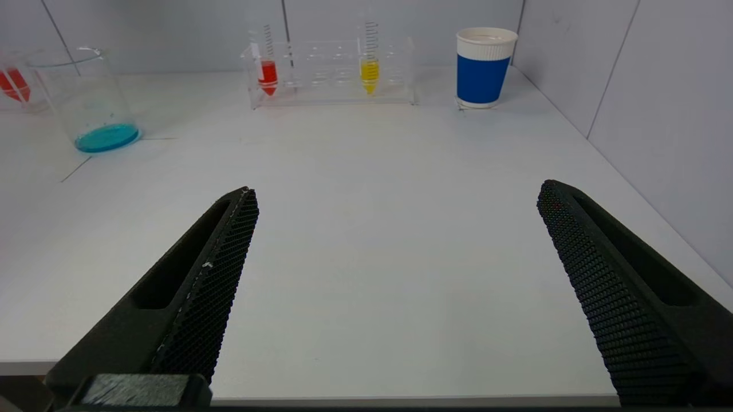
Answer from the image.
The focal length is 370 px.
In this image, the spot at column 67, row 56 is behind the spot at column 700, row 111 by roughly 6.7 inches.
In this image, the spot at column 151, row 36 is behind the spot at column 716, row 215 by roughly 14.7 inches.
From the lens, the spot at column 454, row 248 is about 11.7 inches away.
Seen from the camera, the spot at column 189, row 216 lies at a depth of 13.4 inches.
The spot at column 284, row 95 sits 21.4 inches from the camera.
